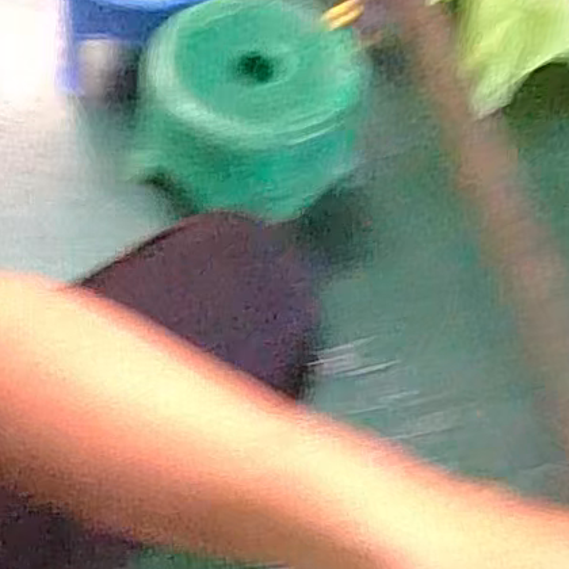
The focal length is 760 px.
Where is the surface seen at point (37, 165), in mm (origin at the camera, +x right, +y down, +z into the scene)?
(-297, -141, 897)

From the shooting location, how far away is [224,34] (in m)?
0.814

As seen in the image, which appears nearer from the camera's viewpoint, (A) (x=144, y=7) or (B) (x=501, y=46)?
(A) (x=144, y=7)

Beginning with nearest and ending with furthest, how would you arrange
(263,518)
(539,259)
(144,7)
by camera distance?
(263,518) → (144,7) → (539,259)

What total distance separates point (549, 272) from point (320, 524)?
0.849 meters

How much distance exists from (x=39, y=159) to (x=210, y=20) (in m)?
0.261

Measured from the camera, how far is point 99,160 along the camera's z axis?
2.903 feet

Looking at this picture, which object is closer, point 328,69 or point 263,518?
point 263,518

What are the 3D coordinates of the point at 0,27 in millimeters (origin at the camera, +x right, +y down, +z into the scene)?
(-371, -332, 985)

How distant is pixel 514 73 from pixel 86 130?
53.8cm

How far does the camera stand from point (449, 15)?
103.9cm

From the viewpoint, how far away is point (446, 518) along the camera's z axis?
0.175 meters

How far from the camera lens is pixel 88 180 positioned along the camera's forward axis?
2.911ft

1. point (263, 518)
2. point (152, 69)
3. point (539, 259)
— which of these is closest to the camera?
point (263, 518)

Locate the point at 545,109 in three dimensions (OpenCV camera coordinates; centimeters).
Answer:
(33.8, -22.6, 107.0)

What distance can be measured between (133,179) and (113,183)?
0.025 meters

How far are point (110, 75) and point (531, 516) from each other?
84.0 cm

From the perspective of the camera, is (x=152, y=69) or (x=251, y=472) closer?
(x=251, y=472)

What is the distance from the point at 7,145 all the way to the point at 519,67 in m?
0.639

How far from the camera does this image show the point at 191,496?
0.209 m

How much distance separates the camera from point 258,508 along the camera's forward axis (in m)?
0.196

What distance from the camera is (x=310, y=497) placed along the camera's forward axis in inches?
7.41

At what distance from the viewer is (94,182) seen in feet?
2.907
